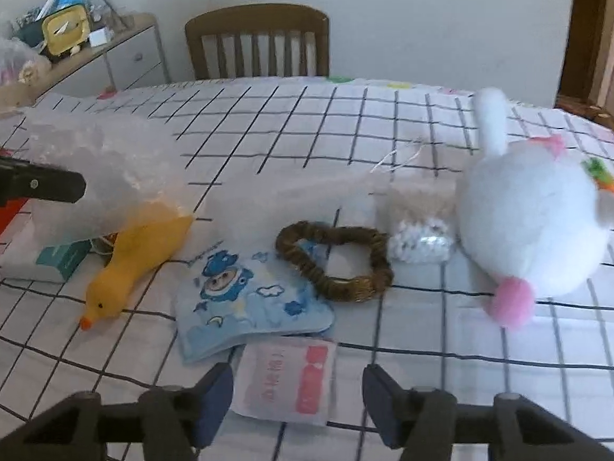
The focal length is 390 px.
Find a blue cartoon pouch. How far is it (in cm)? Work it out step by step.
Pixel: (250, 306)
Endpoints: (175, 310), (306, 279)
Apparent size = sqrt((306 - 175)**2 + (310 - 279)**2) = 135 px
True size ~ 8.4 cm
Depth = focal length * true size / apparent size = 390 * 8.4 / 135 = 24.3 cm
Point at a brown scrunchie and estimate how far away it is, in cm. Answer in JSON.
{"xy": [334, 259], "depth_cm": 26.1}
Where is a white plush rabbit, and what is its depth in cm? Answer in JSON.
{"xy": [535, 222], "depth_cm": 18.6}
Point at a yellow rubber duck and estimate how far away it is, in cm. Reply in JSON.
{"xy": [134, 264], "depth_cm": 25.2}
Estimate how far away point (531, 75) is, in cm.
96.1
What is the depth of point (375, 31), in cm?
97.4
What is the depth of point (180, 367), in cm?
21.4
